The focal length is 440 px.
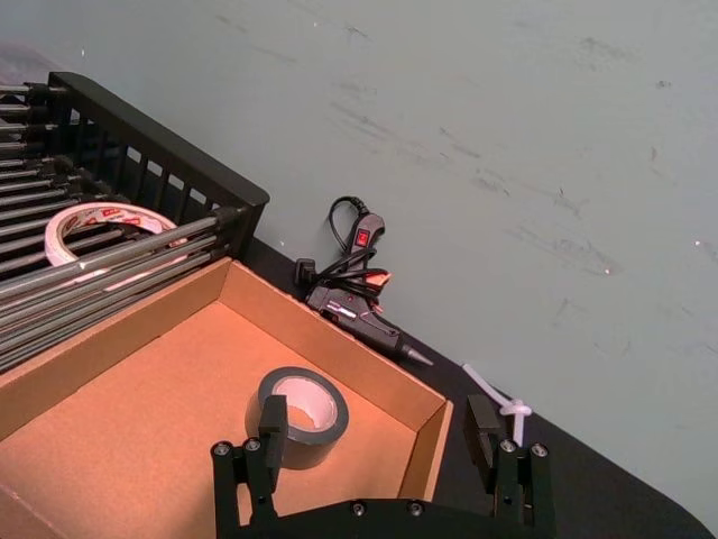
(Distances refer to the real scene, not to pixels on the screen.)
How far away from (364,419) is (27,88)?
1.184 feet

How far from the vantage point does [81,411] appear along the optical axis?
0.233 meters

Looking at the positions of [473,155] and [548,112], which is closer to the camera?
[548,112]

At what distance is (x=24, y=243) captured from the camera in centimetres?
29.8

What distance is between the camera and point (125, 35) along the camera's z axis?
0.442 meters

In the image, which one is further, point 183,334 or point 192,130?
point 192,130

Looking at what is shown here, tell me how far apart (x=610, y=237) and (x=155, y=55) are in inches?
17.83

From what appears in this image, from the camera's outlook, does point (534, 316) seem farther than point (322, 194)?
No

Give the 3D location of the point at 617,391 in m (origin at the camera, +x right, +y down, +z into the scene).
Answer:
(0.224, 0.101, 0.383)

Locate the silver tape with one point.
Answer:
(297, 417)

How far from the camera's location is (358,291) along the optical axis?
374 mm

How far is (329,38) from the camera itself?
369 mm

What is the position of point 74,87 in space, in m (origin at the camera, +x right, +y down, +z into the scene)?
(-0.234, -0.154, 0.356)

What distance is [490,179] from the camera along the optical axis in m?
0.359

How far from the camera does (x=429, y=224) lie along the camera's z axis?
0.389 m

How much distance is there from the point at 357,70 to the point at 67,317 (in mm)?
283

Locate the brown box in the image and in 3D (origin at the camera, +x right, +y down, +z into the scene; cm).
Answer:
(136, 417), at (-12.6, 7.9, 24.5)

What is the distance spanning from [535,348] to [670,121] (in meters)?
0.203

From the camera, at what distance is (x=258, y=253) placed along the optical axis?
441mm
